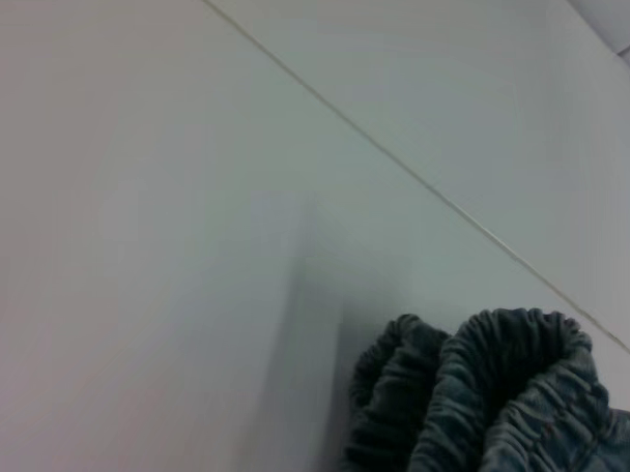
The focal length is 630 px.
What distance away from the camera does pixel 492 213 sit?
37.9 cm

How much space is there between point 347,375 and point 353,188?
9.4 cm

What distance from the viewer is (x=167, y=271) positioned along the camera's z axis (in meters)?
0.199

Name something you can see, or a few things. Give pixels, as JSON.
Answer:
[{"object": "bunched waistband", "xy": [482, 405]}]

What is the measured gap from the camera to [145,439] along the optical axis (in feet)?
0.553

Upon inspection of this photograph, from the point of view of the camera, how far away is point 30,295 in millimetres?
166

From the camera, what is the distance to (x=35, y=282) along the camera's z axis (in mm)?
168

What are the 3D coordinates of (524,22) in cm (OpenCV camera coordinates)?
(20.6, -21.0, 63.0)

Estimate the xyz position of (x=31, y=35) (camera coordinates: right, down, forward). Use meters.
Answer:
(-0.092, -0.065, 0.206)

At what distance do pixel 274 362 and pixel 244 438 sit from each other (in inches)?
1.14

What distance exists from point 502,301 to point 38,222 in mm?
240

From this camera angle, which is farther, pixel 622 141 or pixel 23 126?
pixel 622 141

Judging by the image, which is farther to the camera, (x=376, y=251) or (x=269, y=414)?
(x=376, y=251)

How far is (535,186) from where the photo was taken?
446mm

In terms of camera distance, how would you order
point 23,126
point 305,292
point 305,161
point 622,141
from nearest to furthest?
1. point 23,126
2. point 305,292
3. point 305,161
4. point 622,141

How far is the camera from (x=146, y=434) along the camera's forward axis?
16.9 centimetres

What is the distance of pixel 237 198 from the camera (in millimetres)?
236

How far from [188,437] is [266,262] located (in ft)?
0.240
